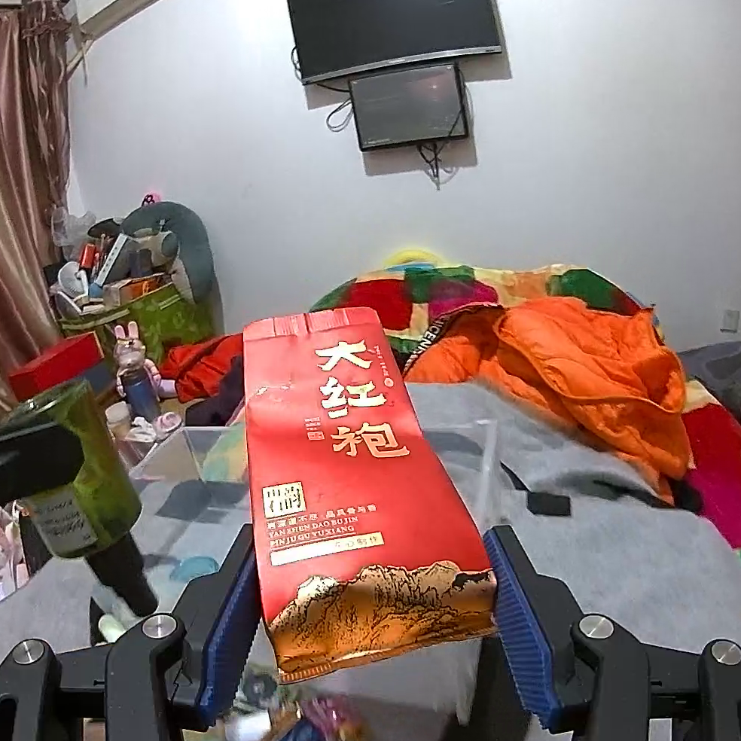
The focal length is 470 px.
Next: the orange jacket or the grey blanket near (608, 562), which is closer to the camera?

The grey blanket is in front.

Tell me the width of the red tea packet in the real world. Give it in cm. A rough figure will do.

Looks like 5 cm.

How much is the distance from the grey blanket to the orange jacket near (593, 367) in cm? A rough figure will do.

I get 31 cm.

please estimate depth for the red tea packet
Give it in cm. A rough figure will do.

I'd estimate 13 cm.

